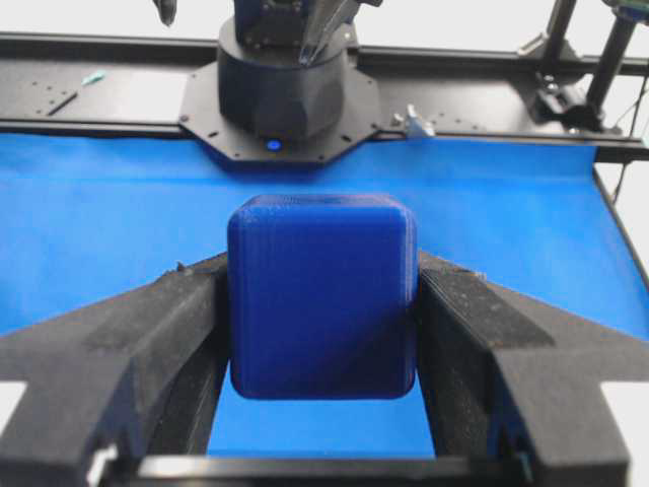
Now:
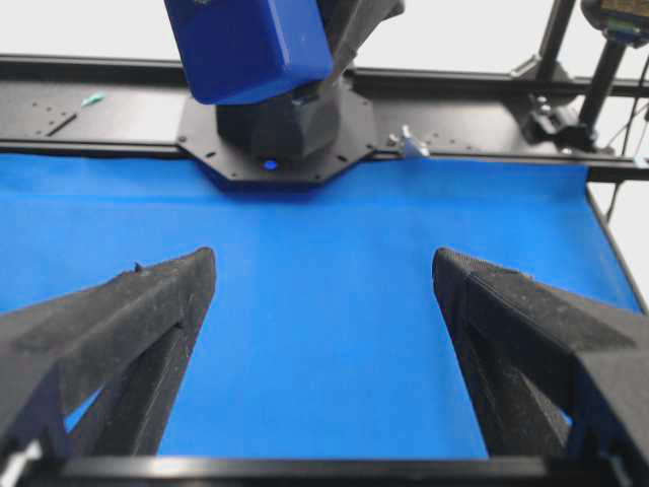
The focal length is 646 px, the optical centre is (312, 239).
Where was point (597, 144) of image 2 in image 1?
[605, 124]
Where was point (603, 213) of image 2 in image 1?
[610, 193]
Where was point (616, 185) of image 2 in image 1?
[623, 165]
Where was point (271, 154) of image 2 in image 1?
[274, 134]
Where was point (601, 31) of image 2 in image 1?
[612, 8]
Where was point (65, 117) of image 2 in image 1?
[65, 96]
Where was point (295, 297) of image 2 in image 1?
hidden
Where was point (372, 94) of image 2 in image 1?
[377, 73]
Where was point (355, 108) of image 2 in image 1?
[360, 87]
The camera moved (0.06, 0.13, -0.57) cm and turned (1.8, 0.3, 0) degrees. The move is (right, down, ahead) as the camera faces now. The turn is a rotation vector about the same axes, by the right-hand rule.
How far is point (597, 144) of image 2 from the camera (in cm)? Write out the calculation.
In image 1: (605, 124)
Lens distortion: small
Without the rotation = (605, 124) rotated by (-1.8, -0.3, 0) degrees = (599, 145)
Shift in x = 599 - 597 = 2 px, too small to triangulate
Estimated depth ~ 71.2 cm
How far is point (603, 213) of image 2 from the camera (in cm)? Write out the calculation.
In image 1: (610, 193)
Lens distortion: small
Without the rotation = (610, 193) rotated by (-1.8, -0.3, 0) degrees = (605, 213)
Shift in x = 605 - 603 = 2 px, too small to triangulate
Estimated depth ~ 62.3 cm
